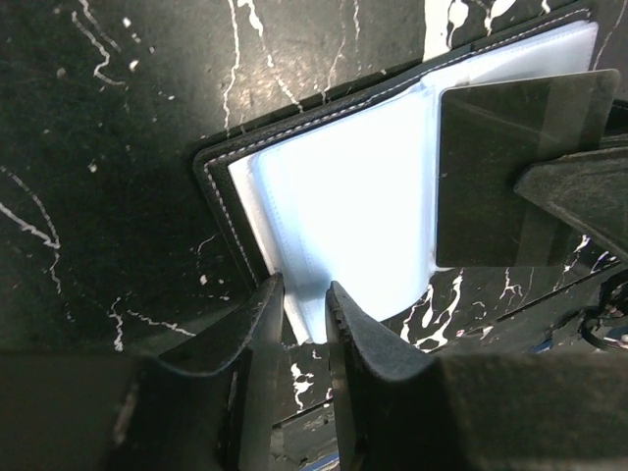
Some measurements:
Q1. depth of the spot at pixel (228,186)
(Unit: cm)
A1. 12.1 centimetres

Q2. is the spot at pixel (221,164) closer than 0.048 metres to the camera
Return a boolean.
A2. false

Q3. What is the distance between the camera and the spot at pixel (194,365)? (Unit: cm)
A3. 6.8 centimetres

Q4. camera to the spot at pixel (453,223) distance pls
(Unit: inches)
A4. 6.5 inches

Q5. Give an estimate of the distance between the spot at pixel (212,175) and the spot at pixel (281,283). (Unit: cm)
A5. 4.9 centimetres

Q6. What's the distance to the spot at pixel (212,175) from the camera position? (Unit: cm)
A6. 11.7 centimetres

